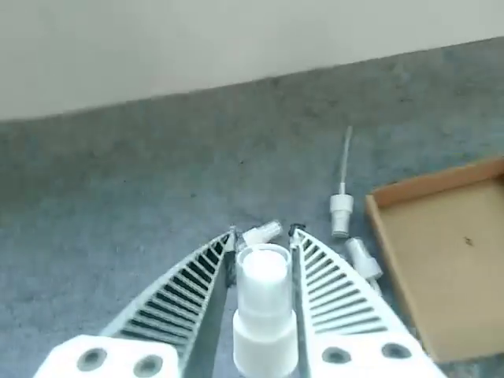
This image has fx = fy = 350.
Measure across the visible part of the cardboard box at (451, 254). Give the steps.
Real size ≈ 16.1 cm
Edges: (433, 174), (475, 356)
Size in pixels = √((475 − 433)² + (356 − 174)²) = 187 px
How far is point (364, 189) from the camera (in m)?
0.382
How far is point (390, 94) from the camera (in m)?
0.420
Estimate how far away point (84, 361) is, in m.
0.075
